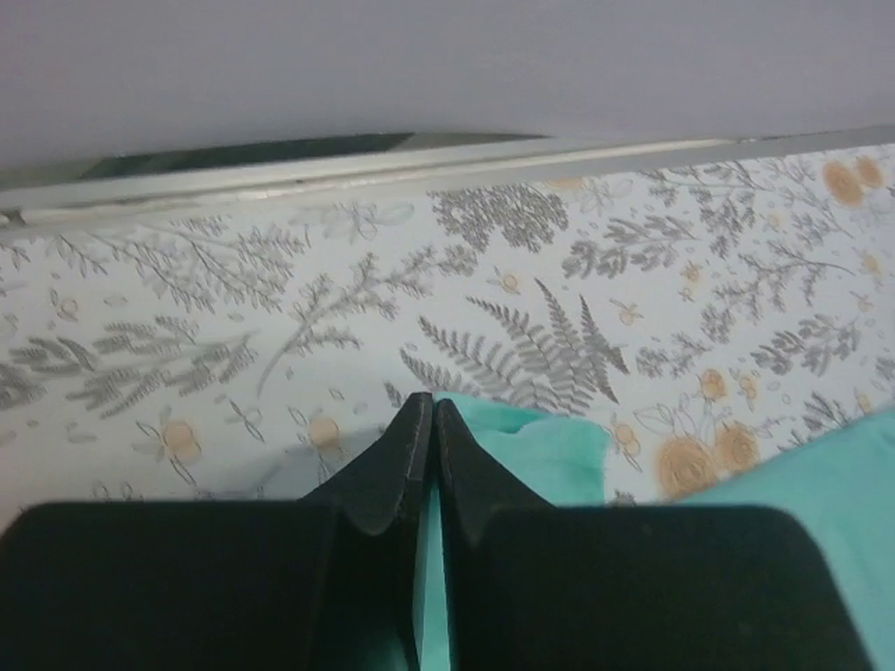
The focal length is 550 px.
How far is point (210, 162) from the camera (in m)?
0.266
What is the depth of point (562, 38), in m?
0.260
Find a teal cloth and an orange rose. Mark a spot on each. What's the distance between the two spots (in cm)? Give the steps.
Teal cloth: at (834, 482), depth ≈ 32.4 cm
Orange rose: at (841, 181), depth ≈ 41.9 cm
Difference in the image plane ≈ 22.2 cm
Depth difference = 41.9 − 32.4 = 9.5 cm
Distance = √(difference in the image plane² + depth difference²) = √(22.2² + 9.5²) = 24.1 cm
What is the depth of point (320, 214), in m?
0.266
